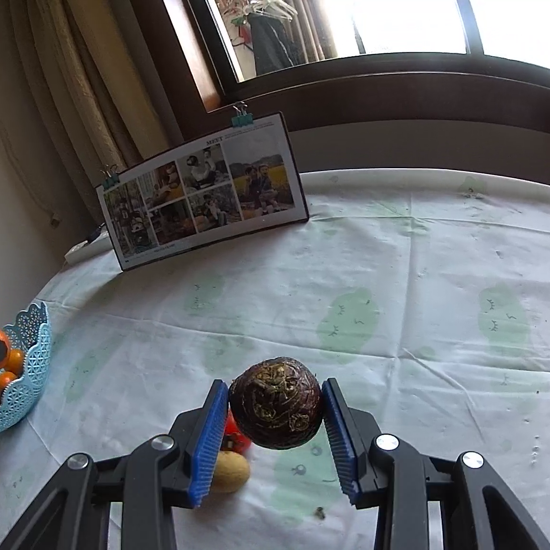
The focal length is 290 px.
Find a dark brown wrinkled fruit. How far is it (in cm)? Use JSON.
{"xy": [275, 409], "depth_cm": 10.8}
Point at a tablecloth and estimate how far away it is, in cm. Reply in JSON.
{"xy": [444, 308], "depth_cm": 19.6}
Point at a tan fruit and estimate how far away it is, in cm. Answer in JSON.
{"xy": [232, 472], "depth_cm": 13.8}
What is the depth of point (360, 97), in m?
0.508
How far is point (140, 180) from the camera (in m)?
0.349
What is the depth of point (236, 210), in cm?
35.8
